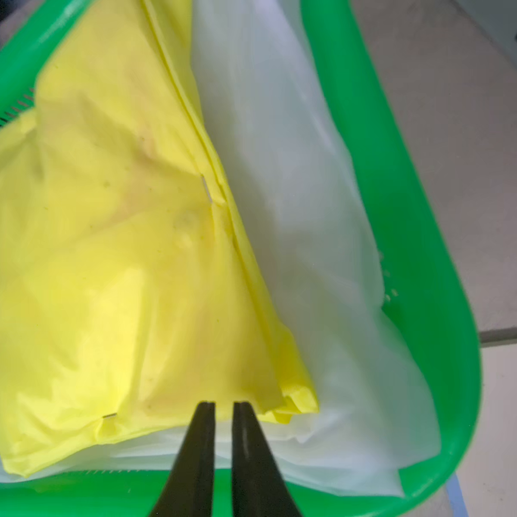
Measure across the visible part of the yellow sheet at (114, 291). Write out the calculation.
Real span ≈ 17.6 cm
Edge pixels: (44, 68), (158, 429)
Span in pixels = √((158 − 44)² + (429 − 68)²) = 379 px
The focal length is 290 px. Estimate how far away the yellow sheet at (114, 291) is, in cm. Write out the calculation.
Depth = focal length × real span ÷ span in pixels = 290 × 17.6 ÷ 379 = 13.5 cm
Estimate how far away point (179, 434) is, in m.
0.14
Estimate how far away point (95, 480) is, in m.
0.18
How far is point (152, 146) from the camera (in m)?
0.12
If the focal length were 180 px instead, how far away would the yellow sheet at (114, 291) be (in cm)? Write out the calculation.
Depth = focal length × real span ÷ span in pixels = 180 × 17.6 ÷ 379 = 8.4 cm
